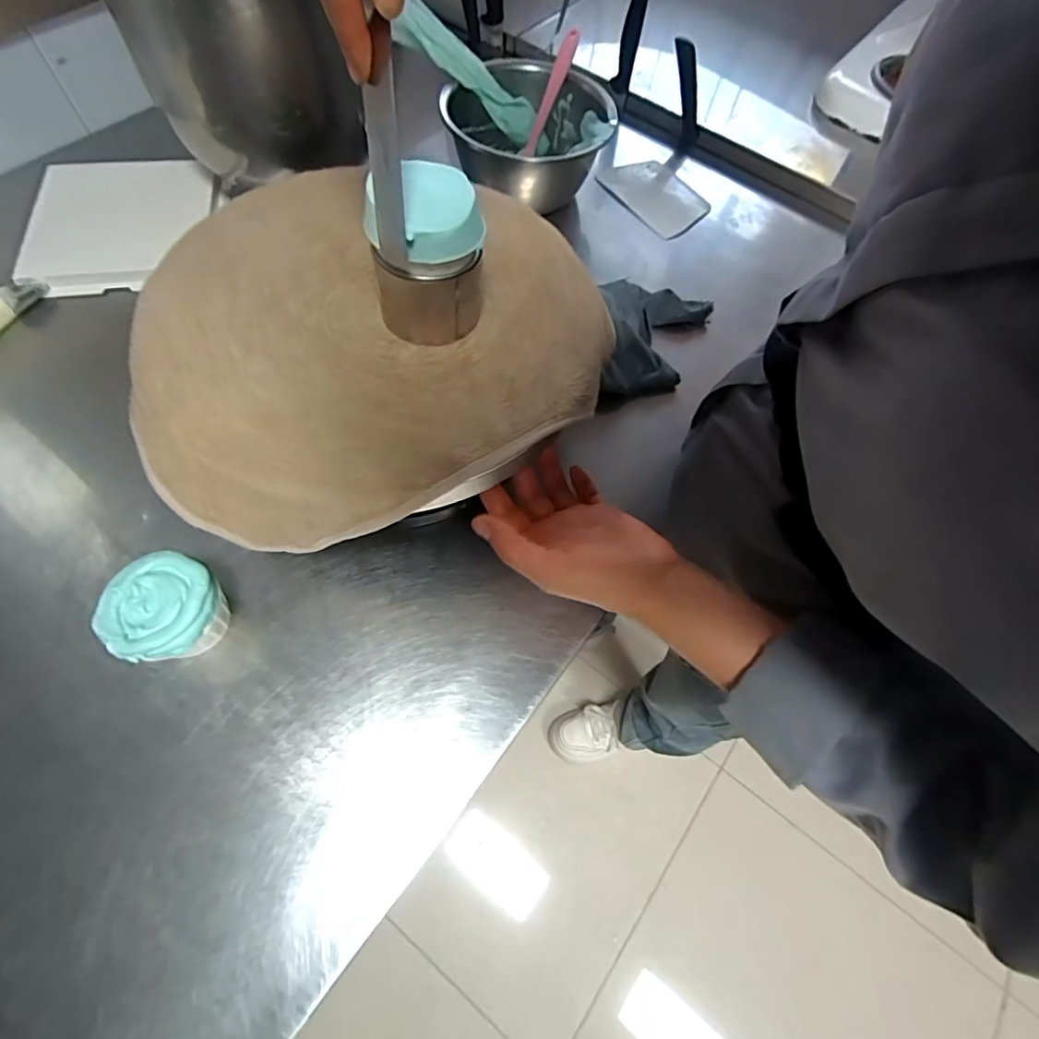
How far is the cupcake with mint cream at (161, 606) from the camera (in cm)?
35.6
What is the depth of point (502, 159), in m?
0.56
